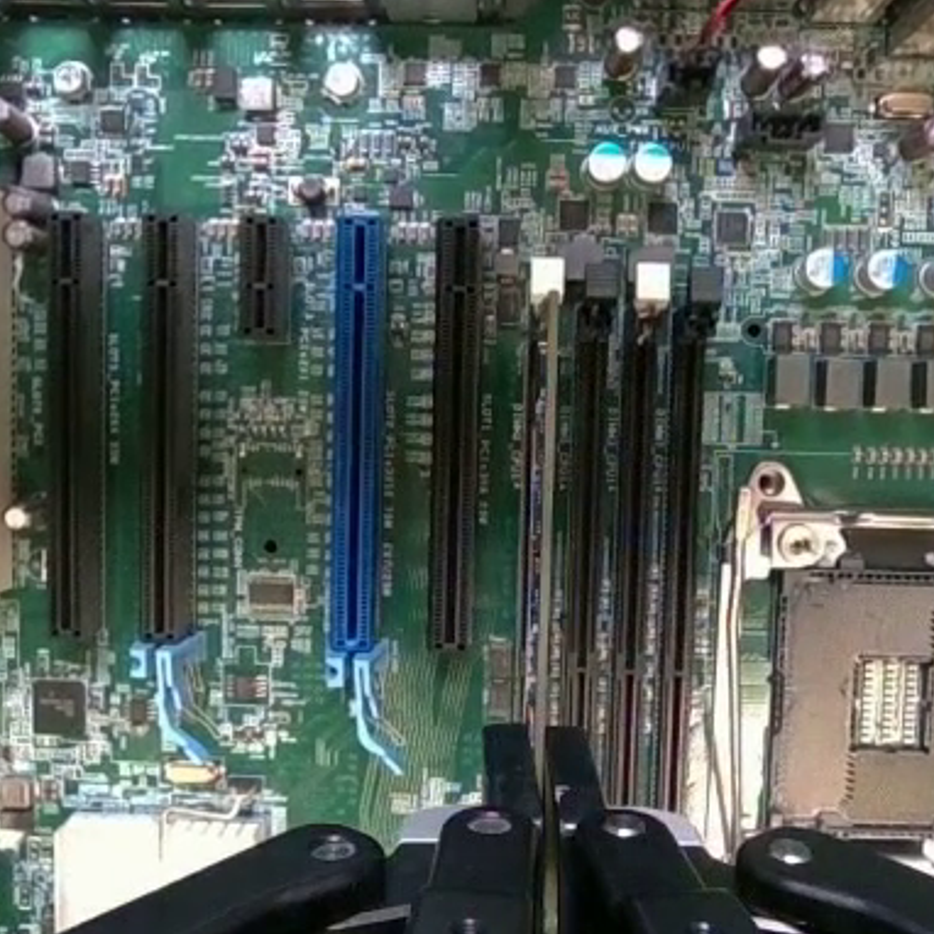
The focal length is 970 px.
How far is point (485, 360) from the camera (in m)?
0.206
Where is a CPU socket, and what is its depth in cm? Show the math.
Location: (896, 705)
Edges: (885, 836), (904, 509)
Span in the image = sqrt((904 - 885)**2 + (836 - 509)**2) = 328 px
Real span ~ 7.1 cm
Depth = focal length * real span / span in the image = 970 * 7.1 / 328 = 21.0 cm
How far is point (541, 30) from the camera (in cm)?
20.2
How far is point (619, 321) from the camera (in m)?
0.202
